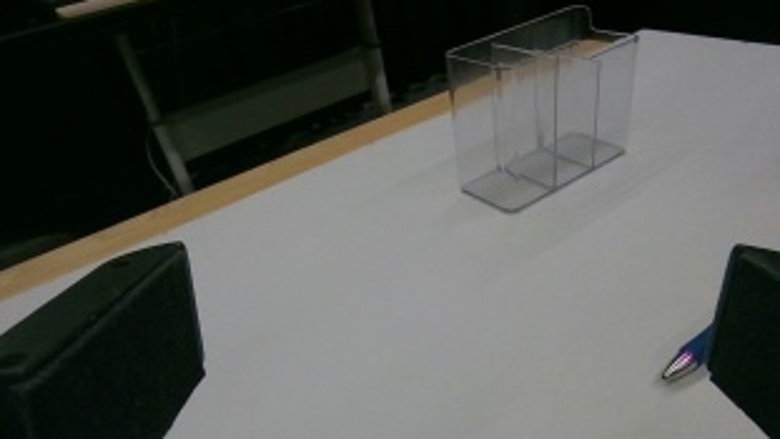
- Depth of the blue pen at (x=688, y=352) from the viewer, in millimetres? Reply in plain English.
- Relative to the camera, the blue pen at (x=688, y=352) sits at a depth of 250 mm.
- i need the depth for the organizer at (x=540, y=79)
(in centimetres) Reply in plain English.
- From the lens, the organizer at (x=540, y=79) is about 34.3 cm away.
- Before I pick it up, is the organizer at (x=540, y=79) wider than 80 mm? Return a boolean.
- true
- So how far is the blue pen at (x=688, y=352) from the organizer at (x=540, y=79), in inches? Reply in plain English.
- distance from the blue pen at (x=688, y=352) to the organizer at (x=540, y=79) is roughly 7.6 in
